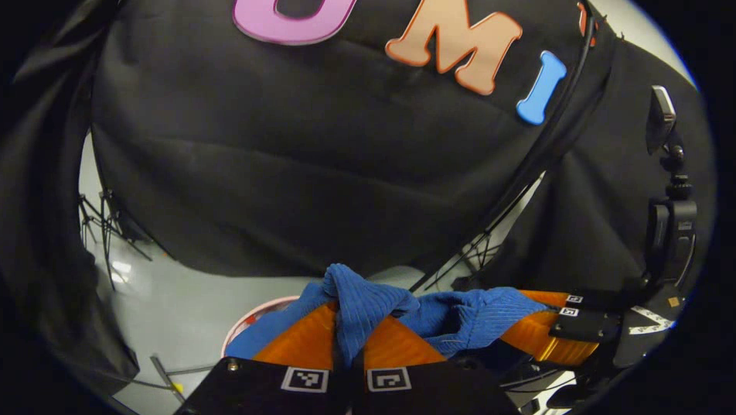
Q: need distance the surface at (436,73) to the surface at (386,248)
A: 60.3 cm or so.
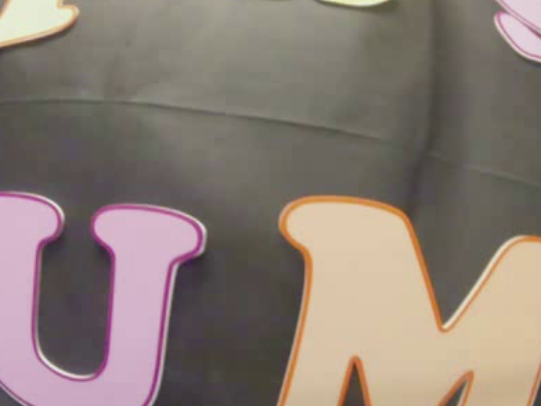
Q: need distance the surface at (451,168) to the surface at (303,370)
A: 28.4 cm or so.
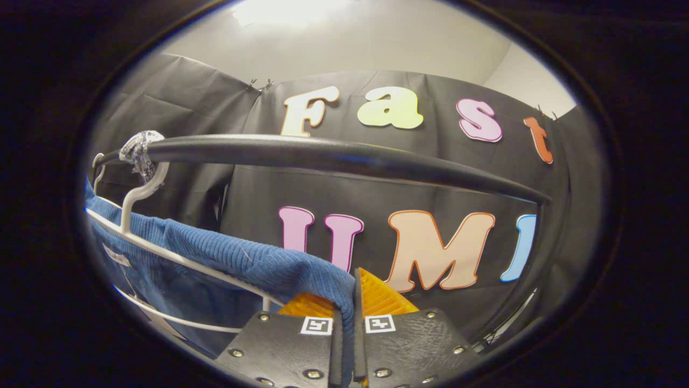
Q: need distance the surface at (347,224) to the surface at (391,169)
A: 41.3 cm or so.
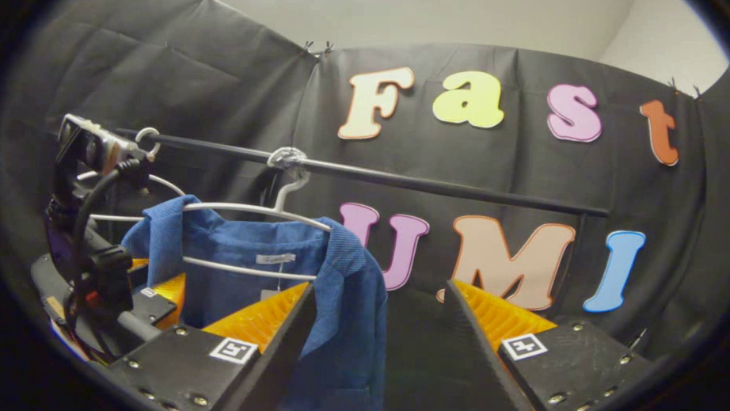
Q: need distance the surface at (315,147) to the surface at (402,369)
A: 96.1 cm or so.
